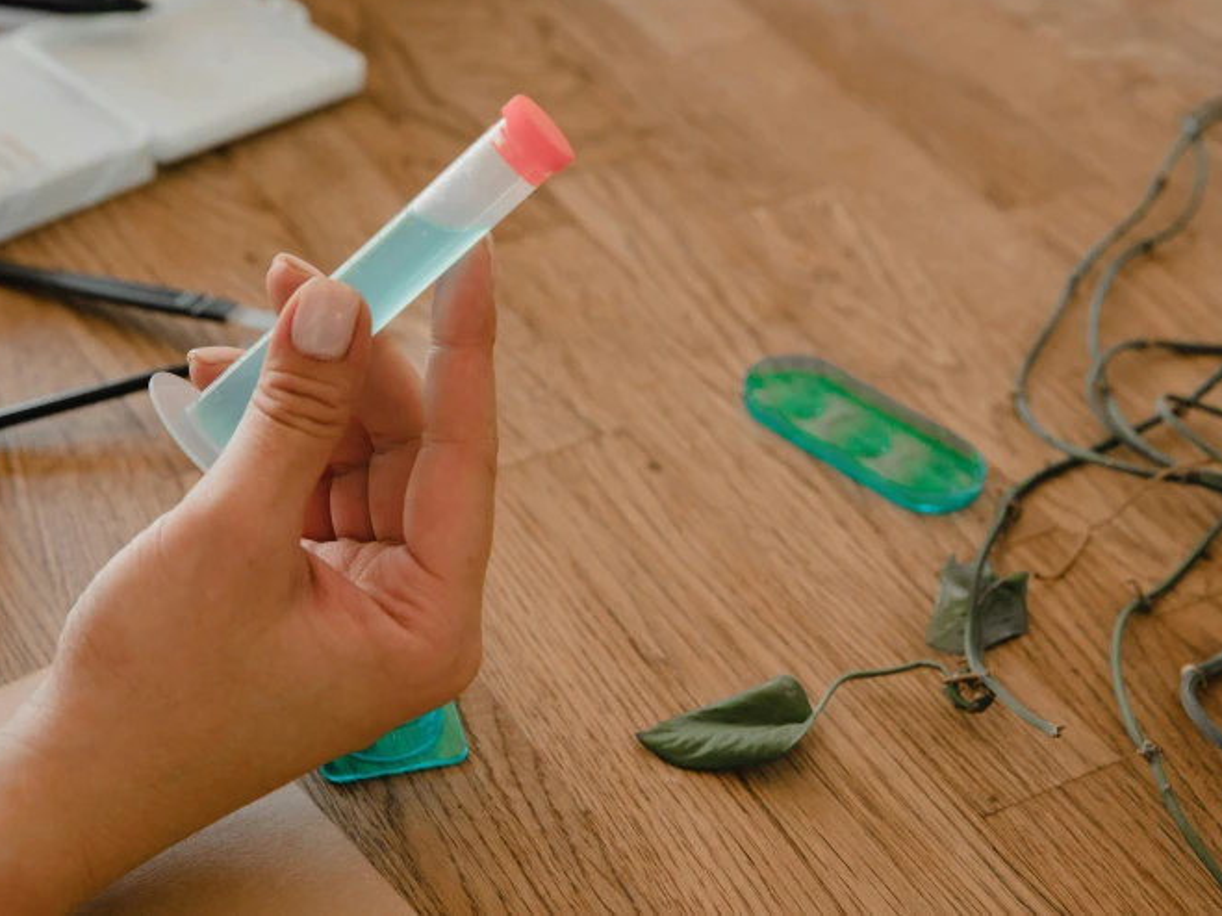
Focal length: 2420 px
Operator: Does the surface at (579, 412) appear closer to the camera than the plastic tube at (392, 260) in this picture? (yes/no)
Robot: No.
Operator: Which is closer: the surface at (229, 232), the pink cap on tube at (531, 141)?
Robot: The pink cap on tube at (531, 141).
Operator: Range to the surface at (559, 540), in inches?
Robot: 25.3 inches.
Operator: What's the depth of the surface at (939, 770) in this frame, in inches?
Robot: 23.4 inches.
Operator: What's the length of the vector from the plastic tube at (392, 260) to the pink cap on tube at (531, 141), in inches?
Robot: 1.7 inches.
